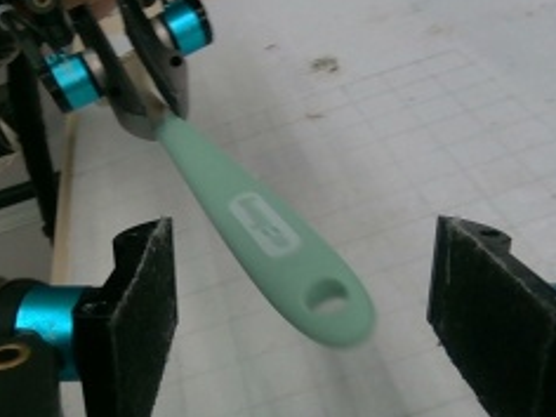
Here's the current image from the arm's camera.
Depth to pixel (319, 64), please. 336 mm
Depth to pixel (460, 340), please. 96 mm
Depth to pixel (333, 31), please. 363 mm
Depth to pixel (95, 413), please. 71 mm
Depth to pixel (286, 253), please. 99 mm
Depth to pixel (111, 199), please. 280 mm
